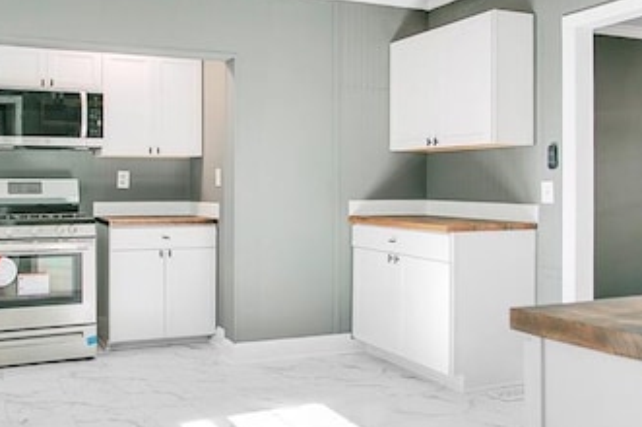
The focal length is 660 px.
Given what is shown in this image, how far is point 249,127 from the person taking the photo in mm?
4229

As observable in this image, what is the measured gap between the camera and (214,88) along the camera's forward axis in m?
4.58

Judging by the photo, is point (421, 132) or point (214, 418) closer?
point (214, 418)

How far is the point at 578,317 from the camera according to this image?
3.99 ft

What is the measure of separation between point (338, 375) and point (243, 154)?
1.48m

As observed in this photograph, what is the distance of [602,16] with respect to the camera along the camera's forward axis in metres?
3.62

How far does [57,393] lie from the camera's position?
3.38 m

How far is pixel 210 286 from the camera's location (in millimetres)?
4552

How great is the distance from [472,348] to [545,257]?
0.66m

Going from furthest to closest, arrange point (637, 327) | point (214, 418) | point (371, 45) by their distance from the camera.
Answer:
point (371, 45) > point (214, 418) > point (637, 327)

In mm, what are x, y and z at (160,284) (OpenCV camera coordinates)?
(-1105, 484, 4390)

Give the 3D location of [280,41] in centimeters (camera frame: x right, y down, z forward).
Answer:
(-28, -114, 431)

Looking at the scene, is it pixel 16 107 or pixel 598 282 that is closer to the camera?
pixel 16 107

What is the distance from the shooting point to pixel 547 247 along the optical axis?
3.91 m

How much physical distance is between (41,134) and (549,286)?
10.7 feet

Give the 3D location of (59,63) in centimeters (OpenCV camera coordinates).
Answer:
(-179, -103, 424)

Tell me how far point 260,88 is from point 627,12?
6.65 feet

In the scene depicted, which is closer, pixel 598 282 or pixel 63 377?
pixel 63 377

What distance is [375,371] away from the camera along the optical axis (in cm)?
411

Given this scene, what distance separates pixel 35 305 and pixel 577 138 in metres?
3.27

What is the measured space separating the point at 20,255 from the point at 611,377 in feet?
11.8

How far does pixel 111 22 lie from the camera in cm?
370

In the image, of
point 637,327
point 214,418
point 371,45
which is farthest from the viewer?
point 371,45
